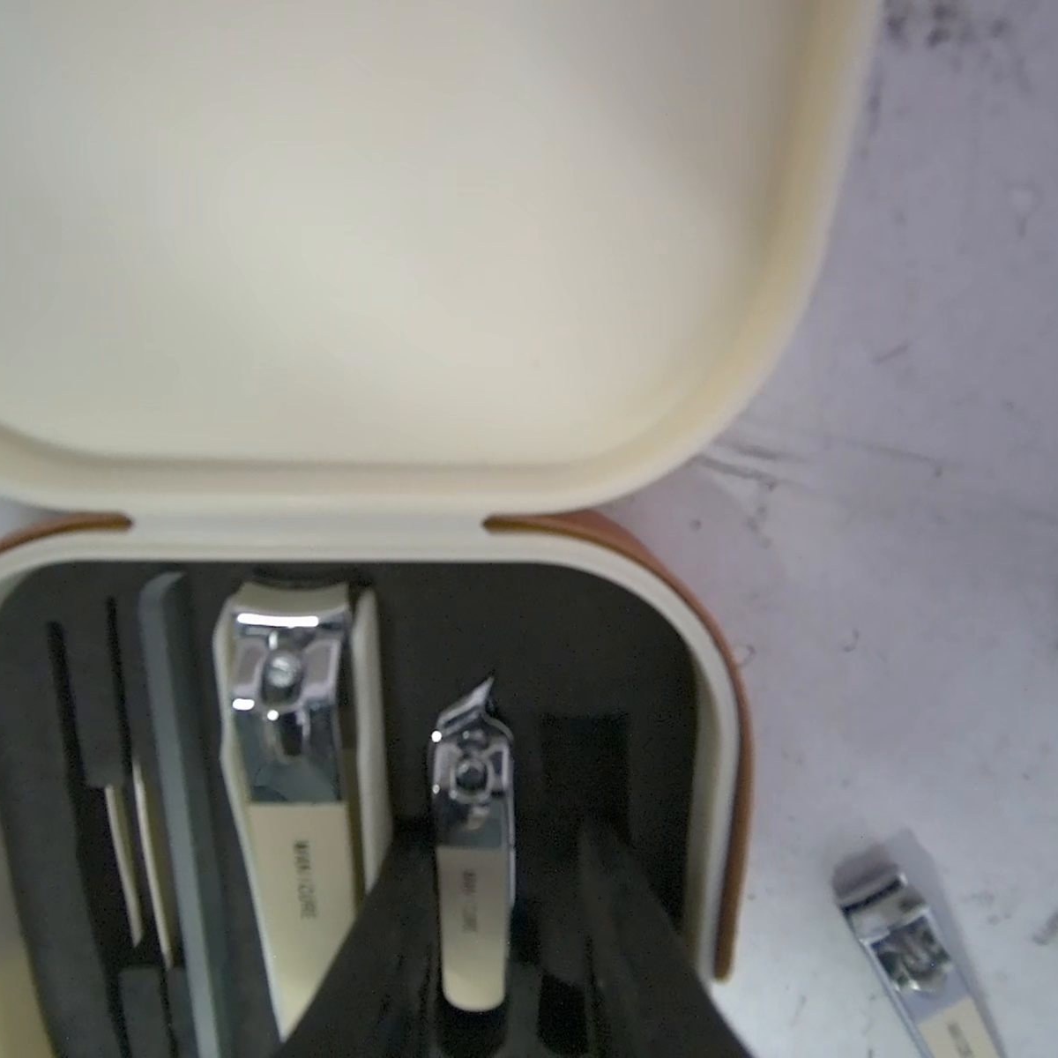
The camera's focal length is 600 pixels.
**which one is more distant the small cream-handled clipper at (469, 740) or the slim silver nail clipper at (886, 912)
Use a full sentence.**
Measured from the camera, the farther of the small cream-handled clipper at (469, 740) and the slim silver nail clipper at (886, 912) is the slim silver nail clipper.

